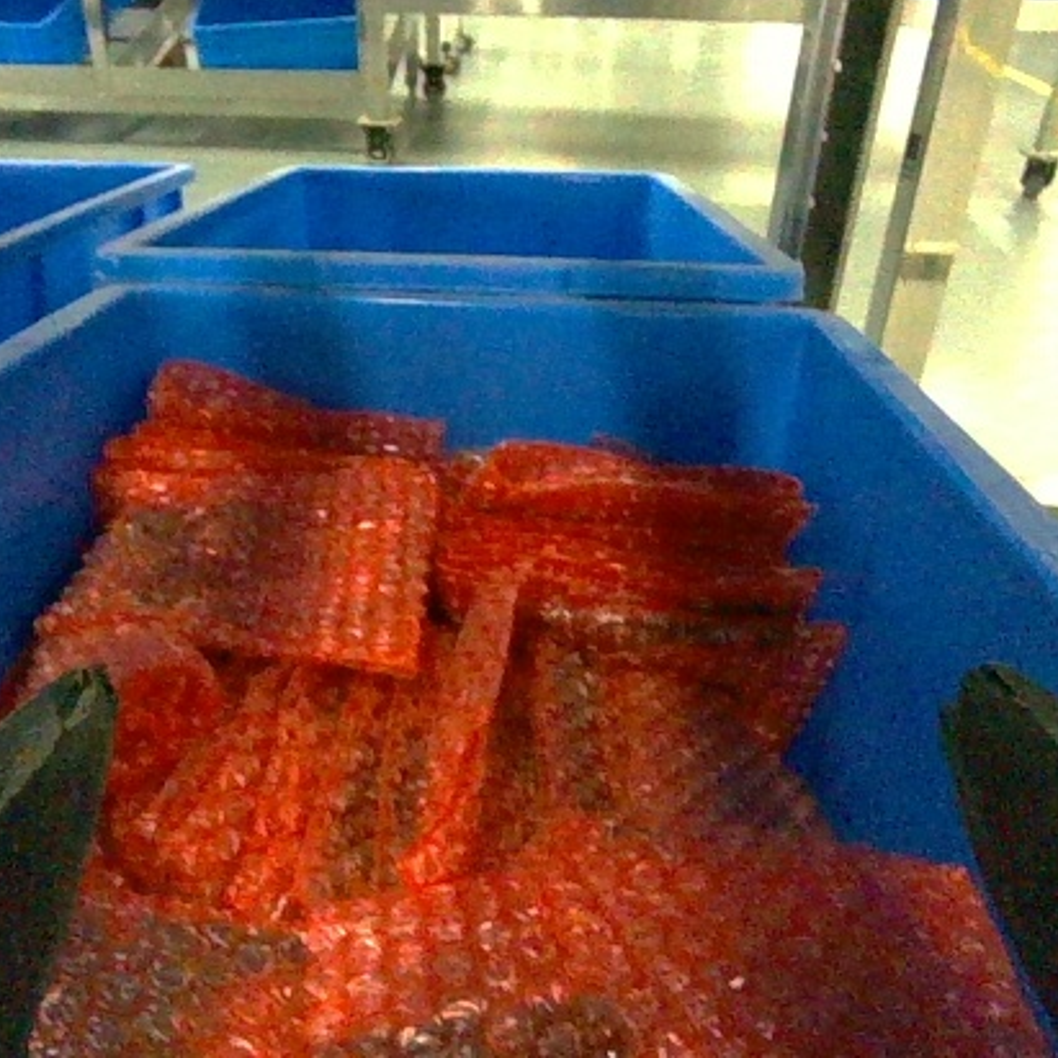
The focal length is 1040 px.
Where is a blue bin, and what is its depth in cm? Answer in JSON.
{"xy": [431, 232], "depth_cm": 94.9}
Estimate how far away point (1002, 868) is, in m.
0.093
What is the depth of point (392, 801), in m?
0.293
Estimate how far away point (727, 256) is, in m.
0.608
